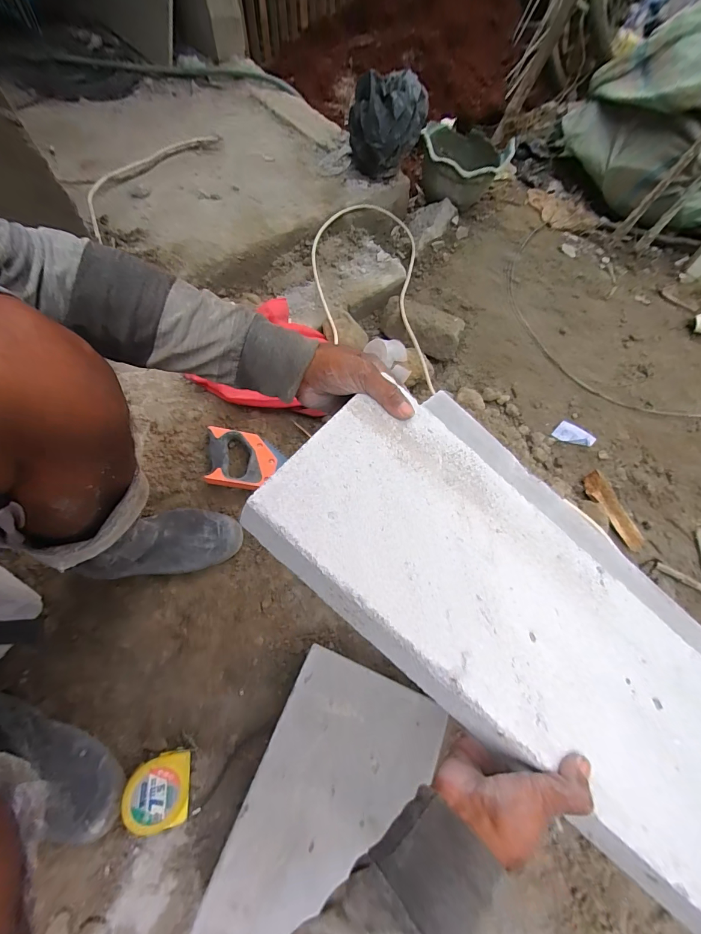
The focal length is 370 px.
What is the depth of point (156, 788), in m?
0.444
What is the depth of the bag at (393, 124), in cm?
88.7
